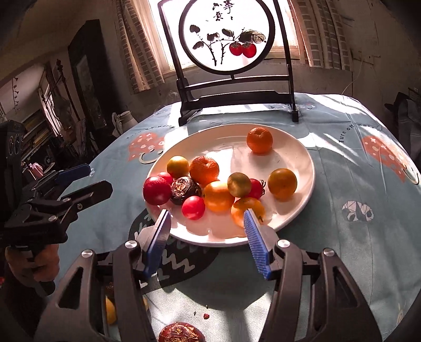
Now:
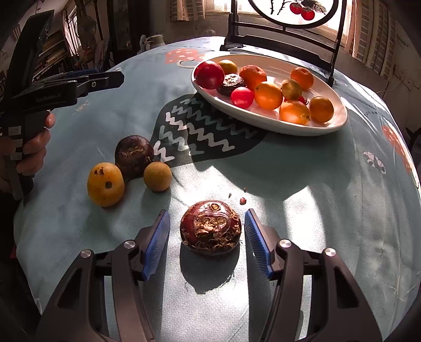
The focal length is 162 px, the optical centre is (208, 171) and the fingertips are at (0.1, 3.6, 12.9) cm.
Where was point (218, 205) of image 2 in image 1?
[180, 328]
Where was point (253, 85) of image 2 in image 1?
[203, 187]
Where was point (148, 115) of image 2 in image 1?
[120, 236]
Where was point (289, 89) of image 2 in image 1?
[234, 190]
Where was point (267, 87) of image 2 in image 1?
[213, 192]
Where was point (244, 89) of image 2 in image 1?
[193, 199]
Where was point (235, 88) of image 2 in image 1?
[185, 199]
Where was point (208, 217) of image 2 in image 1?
[174, 337]
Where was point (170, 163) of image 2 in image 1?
[145, 289]
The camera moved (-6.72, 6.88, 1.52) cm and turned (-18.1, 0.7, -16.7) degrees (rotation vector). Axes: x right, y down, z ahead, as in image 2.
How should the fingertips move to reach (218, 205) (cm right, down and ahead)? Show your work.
Match in image 1: (180, 328)
Lens distortion: too large to triangulate
Depth ≈ 11.3 cm
Right of the camera = (x - centre x) * depth / focal length = (218 - 208) * 11.3 / 162 = 0.7 cm
Down from the camera = (y - centre y) * depth / focal length = (205 - 171) * 11.3 / 162 = 2.4 cm
From the fingertips = (right, down, depth) - fingertips = (0.7, 2.4, 11.3) - (0.1, 3.6, 12.9) = (0.6, -1.2, -1.6) cm
If I closed now, would that point be between the fingertips? maybe
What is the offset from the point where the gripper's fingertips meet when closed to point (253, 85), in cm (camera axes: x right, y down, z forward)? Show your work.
Match in image 1: (203, 187)
Lens distortion: too large to triangulate
Depth ≈ 21.0 cm
Right of the camera ≈ 6.7 cm
Down from the camera ≈ -12.8 cm
From the fingertips = (right, down, depth) - fingertips = (6.7, -12.8, 21.0) - (0.1, 3.6, 12.9) = (6.6, -16.4, 8.1) cm
If I closed now, would that point be between the fingertips? no
